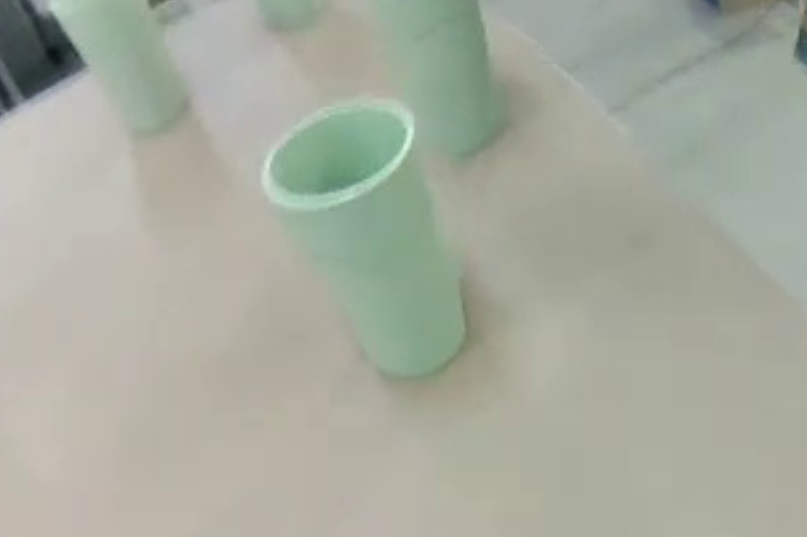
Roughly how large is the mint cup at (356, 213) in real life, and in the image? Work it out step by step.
Actual size ≈ 17.2 cm
Opposite edges: (326, 110), (403, 374)
Apparent size = √((403 - 326)² + (374 - 110)²) = 275 px
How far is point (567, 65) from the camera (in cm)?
231.2
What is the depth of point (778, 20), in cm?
228.0
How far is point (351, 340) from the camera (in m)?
0.648
